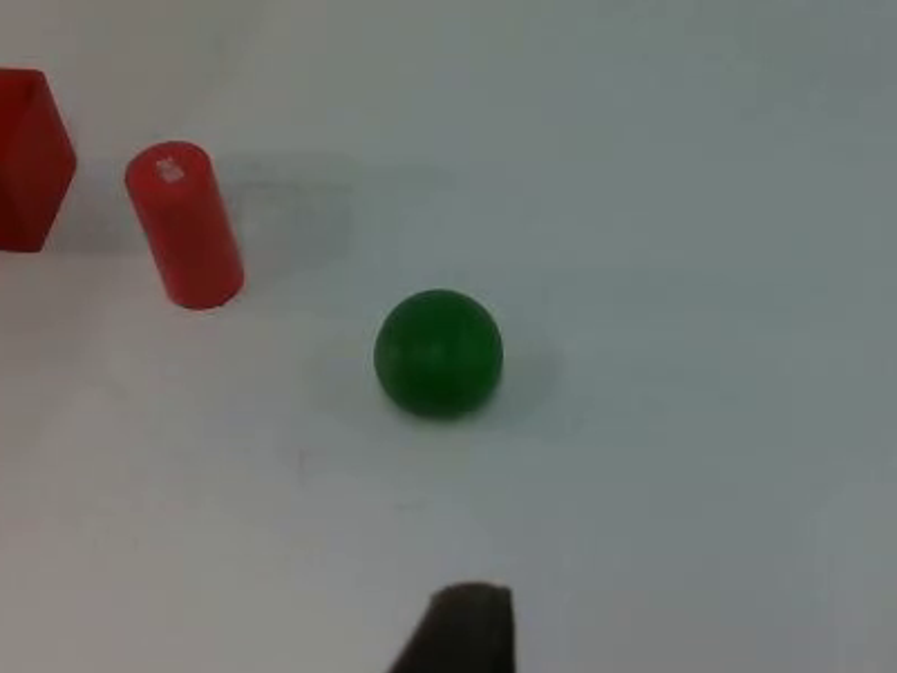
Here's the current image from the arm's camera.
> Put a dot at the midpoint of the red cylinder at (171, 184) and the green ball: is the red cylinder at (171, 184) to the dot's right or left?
left
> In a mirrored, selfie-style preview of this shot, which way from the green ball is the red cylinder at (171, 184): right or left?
right
